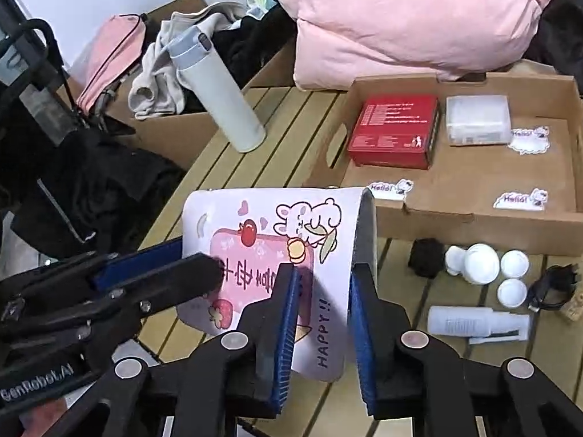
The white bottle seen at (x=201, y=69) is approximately six centimetres in width.
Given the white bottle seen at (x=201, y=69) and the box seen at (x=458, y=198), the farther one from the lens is the white bottle.
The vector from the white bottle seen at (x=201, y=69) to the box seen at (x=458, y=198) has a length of thirty-nine centimetres.
